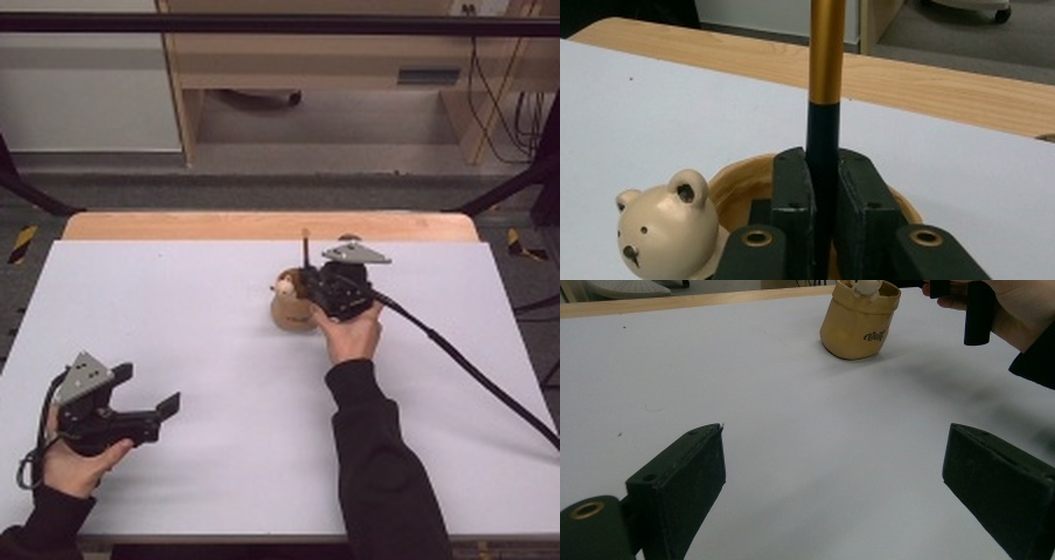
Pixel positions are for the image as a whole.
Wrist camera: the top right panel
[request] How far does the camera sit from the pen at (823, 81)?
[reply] 3.5 inches
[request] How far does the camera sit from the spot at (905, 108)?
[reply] 11.9 inches
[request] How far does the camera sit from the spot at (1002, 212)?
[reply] 7.9 inches
